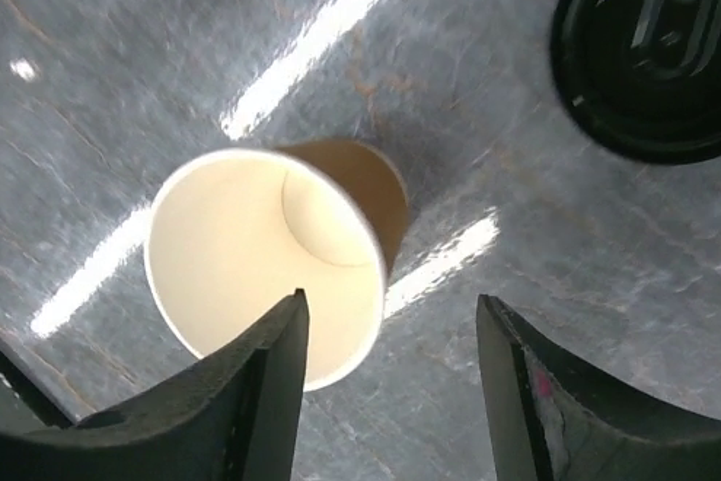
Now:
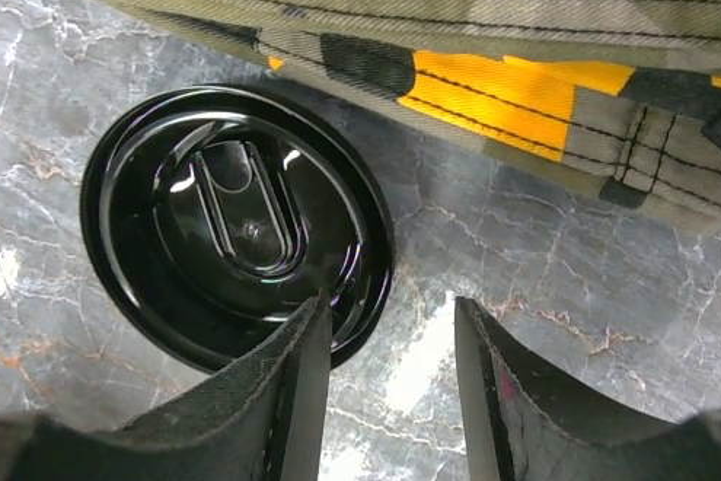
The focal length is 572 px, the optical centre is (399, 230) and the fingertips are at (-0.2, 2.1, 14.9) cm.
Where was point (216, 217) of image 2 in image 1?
[652, 19]
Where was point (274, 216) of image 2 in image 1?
[695, 31]
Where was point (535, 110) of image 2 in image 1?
out of view
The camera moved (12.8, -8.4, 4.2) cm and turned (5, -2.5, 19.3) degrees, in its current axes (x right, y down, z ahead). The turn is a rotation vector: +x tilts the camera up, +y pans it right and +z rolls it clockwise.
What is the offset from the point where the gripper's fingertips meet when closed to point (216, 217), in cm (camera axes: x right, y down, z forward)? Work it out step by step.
Match in image 1: (652, 19)
Lens distortion: small
With the camera's turn undone = (652, 19) rotated by (-5, 2.5, -19.3) degrees = (598, -4)
Parallax in x = 598 - 216 = 382 px
Pixels from centre = 598 - 399 = 199 px
Depth = (focal length * move right - pixels from centre * move ahead) / parallax = (572 * 12.8 - 199 * 4.2) / 382 = (7321.6 - 835.8) / 382 = 6485.8 / 382 = 17.0 cm
Right of the camera = (x - centre x) * depth / focal length = (216 - 399) * 17.0 / 572 = -5.4 cm
Down from the camera = (y - centre y) * depth / focal length = (217 - 230) * 17.0 / 572 = -0.4 cm
From the fingertips = (right, down, depth) - fingertips = (-5.4, -0.4, 17.0) - (-0.2, 2.1, 14.9) = (-5.2, -2.5, 2.1) cm
Between the fingers? no
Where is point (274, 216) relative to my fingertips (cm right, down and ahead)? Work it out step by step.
Match in image 1: (695, 31)
Lens distortion: small
With the camera's turn undone = (695, 31) rotated by (-5, 2.5, -19.3) degrees = (642, -7)
Parallax in x = 642 - 274 = 368 px
Pixels from centre = 642 - 399 = 243 px
Depth = (focal length * move right - pixels from centre * move ahead) / parallax = (572 * 12.8 - 243 * 4.2) / 368 = (7321.6 - 1020.6) / 368 = 6301 / 368 = 17.1 cm
Right of the camera = (x - centre x) * depth / focal length = (274 - 399) * 17.1 / 572 = -3.7 cm
Down from the camera = (y - centre y) * depth / focal length = (216 - 230) * 17.1 / 572 = -0.4 cm
From the fingertips = (right, down, depth) - fingertips = (-3.7, -0.4, 17.1) - (-0.2, 2.1, 14.9) = (-3.5, -2.5, 2.2) cm
Between the fingers? no
